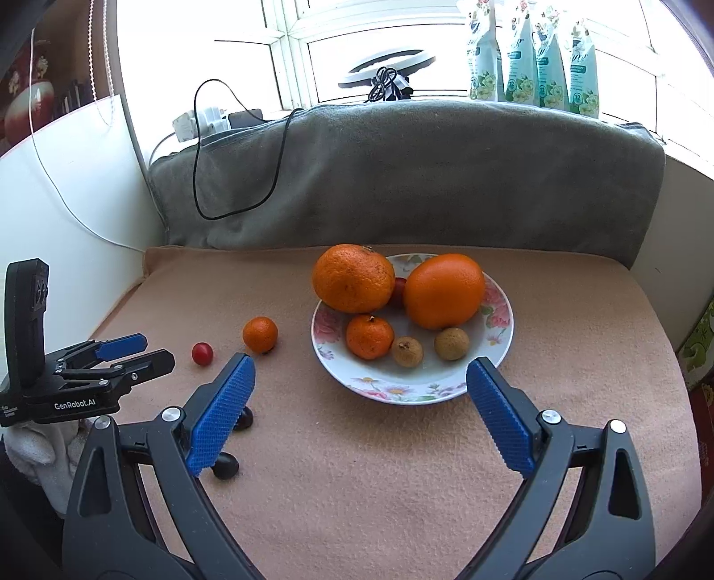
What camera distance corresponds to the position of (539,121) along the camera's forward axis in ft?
0.662

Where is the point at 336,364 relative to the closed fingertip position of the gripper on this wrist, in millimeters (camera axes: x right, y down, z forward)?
(-18, 28, 79)

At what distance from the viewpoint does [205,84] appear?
0.310 metres

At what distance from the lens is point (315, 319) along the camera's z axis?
0.810ft

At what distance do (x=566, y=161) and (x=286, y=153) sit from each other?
0.329 metres

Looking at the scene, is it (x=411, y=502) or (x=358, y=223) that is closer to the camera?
(x=411, y=502)

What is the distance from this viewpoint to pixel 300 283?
0.341m

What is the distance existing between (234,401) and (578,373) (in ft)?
0.843

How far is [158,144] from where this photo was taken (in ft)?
1.301

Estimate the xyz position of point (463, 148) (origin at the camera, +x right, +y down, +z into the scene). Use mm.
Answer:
(109, -138, 246)

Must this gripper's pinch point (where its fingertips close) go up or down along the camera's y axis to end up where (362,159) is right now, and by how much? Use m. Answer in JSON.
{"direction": "up", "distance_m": 0.168}

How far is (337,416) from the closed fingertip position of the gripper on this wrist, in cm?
9.9

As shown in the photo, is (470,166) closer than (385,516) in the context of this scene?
No

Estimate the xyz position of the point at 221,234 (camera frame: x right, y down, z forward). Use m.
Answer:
(-0.230, -0.080, 0.418)

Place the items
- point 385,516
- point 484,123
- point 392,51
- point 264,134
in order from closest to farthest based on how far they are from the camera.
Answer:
point 385,516, point 484,123, point 264,134, point 392,51

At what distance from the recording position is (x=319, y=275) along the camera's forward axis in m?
0.230

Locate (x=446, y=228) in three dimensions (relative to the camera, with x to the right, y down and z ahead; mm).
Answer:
(105, -64, 314)

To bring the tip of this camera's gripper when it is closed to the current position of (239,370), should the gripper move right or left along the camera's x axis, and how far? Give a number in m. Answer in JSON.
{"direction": "left", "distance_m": 0.047}

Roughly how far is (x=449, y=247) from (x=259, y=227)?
25.9 cm

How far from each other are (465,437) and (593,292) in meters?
0.230

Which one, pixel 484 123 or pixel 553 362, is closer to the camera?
pixel 553 362

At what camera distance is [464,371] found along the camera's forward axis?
7.51 inches

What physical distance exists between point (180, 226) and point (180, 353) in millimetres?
288

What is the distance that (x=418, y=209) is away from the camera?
11.96 inches

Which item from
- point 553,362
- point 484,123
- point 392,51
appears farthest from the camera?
point 392,51

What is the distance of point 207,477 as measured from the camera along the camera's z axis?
155 mm

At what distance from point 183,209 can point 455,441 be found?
52.8cm
